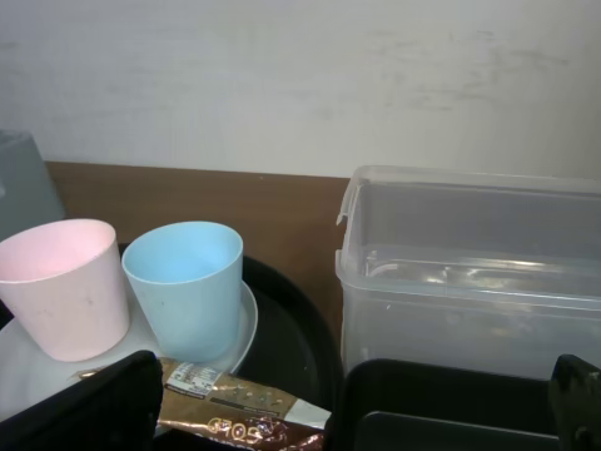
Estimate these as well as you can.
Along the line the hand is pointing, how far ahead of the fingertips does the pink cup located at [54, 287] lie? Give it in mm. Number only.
134
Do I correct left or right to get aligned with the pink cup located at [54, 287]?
left
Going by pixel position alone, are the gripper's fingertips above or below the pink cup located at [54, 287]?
below
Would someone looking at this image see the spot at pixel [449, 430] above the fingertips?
no
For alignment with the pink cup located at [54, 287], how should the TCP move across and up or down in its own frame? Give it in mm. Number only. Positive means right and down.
[-183, 66]
